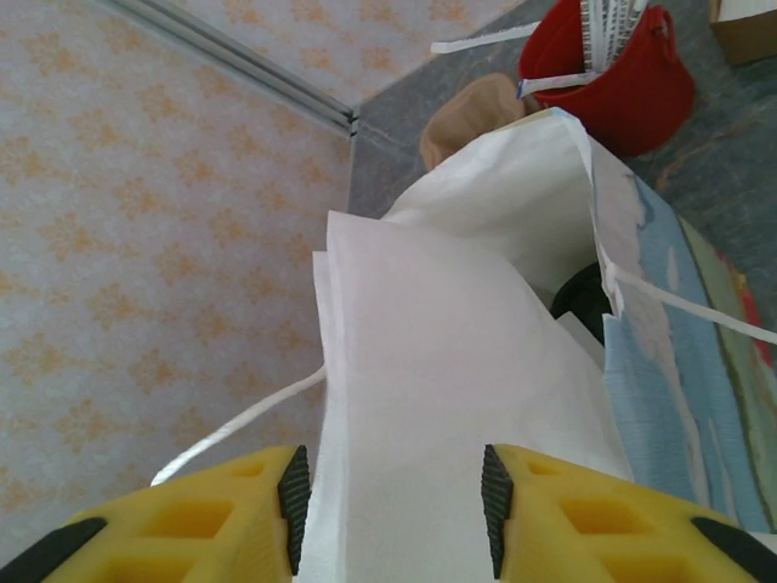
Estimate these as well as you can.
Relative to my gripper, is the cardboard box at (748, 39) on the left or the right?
right

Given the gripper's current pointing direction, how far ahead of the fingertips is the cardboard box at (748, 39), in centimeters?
32.0

